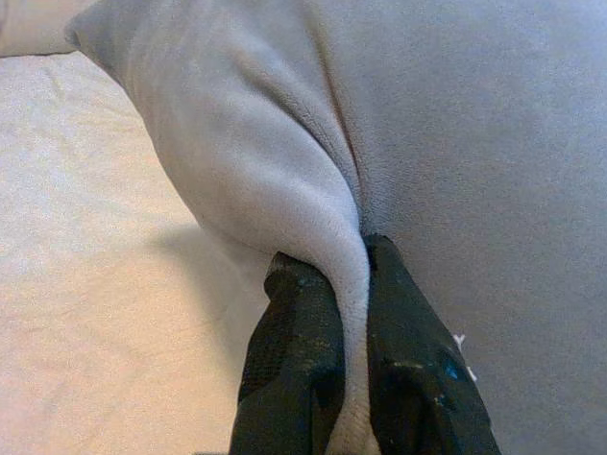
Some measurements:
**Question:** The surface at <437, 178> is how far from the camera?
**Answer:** 9.7 centimetres

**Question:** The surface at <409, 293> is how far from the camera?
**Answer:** 6.8 centimetres

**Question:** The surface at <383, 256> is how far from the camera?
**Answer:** 7.7 centimetres

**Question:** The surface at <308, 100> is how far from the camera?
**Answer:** 9.8 centimetres

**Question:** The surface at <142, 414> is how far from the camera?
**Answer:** 27.2 centimetres

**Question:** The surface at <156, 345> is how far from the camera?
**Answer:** 31.2 centimetres

